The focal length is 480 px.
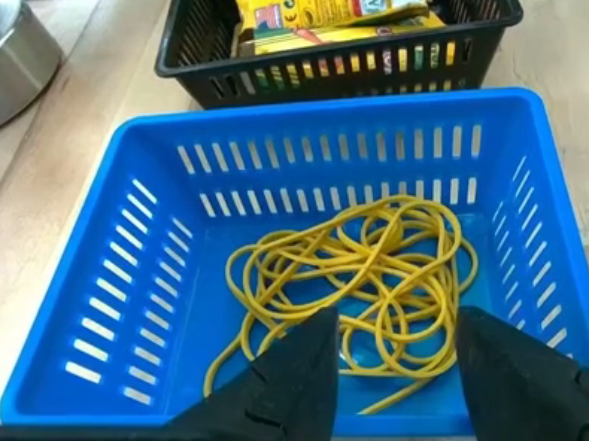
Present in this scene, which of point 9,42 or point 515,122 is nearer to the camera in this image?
point 515,122

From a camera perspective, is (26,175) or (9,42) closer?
(26,175)

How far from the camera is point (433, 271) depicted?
172mm

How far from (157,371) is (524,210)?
14.1 cm

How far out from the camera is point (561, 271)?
0.405 ft

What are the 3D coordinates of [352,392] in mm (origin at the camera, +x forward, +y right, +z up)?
(164, 20, -60)

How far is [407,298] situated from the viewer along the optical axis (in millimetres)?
176

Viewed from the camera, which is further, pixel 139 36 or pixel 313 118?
pixel 139 36

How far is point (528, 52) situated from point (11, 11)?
0.303 metres

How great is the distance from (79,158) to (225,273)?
0.408 ft

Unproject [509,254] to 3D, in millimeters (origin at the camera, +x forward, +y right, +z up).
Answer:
(165, 77, -12)

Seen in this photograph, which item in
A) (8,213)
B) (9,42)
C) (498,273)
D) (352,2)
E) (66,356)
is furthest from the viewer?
(9,42)

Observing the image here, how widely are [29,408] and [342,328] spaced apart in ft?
0.319

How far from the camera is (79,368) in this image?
152 mm

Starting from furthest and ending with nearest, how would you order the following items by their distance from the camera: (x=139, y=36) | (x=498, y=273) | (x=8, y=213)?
(x=139, y=36) > (x=8, y=213) > (x=498, y=273)

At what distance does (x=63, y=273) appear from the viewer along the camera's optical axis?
15.4 cm

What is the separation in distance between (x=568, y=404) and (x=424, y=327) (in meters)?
0.115

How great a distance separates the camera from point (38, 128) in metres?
0.300

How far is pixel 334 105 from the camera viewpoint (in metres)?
0.172

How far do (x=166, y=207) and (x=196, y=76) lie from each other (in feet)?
0.191

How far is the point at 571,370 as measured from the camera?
0.068 meters

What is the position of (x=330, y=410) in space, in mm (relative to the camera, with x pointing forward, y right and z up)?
(90, 7, -36)

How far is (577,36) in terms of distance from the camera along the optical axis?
0.252m
